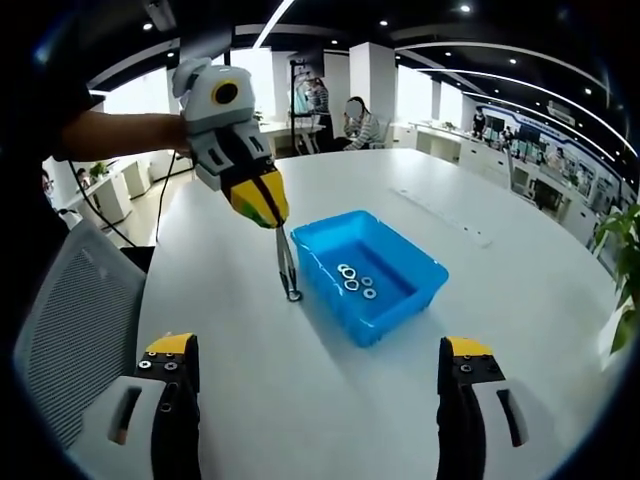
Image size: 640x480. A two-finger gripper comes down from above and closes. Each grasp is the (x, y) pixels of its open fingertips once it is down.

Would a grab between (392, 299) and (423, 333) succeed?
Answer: Yes

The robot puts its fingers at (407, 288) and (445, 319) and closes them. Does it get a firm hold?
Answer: Yes

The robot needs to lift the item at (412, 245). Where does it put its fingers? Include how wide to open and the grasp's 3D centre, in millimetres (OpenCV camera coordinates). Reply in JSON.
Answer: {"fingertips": [[333, 335], [351, 297]], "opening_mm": 50, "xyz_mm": [22, 70, 200]}

